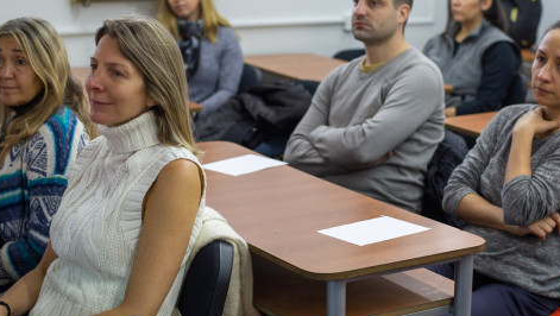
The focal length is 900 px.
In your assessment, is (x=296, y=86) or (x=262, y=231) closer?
(x=262, y=231)

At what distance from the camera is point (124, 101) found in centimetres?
184

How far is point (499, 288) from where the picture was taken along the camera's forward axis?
7.67 feet

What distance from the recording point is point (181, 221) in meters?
1.76

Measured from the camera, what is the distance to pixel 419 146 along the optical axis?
3.01m

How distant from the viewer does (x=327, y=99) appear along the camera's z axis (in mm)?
3355

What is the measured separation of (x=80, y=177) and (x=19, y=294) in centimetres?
30

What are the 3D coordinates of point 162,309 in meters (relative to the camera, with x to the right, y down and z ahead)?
(-0.24, 0.31, 1.86)

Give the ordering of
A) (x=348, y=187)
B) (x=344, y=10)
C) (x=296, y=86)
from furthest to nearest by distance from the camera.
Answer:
(x=344, y=10) > (x=296, y=86) > (x=348, y=187)

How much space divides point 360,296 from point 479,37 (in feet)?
8.61

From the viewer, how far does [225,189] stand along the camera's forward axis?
2.62m

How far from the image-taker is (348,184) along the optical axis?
307 cm

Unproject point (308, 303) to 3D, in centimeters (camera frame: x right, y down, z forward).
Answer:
(7, 35, 218)

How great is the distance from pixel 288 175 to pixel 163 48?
98 centimetres

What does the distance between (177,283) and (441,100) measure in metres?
1.46

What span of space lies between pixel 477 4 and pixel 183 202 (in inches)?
123

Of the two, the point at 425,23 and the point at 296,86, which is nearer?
the point at 296,86

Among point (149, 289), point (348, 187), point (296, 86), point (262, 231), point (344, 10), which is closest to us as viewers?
point (149, 289)

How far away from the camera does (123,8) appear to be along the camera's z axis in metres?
4.92

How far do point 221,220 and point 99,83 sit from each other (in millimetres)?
391

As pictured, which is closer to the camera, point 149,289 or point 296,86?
point 149,289

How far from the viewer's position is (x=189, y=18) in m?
4.76

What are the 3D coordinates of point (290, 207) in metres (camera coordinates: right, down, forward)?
(0.03, 0.13, 2.41)
